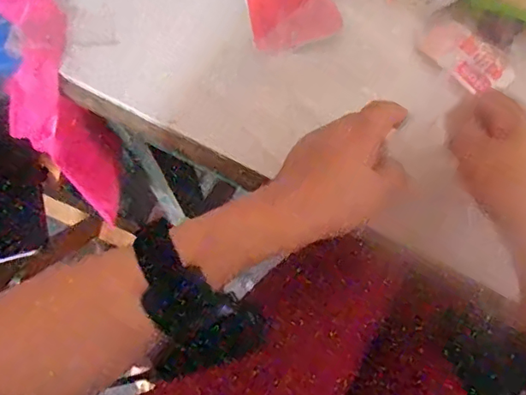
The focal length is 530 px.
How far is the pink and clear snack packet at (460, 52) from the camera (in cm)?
43.3
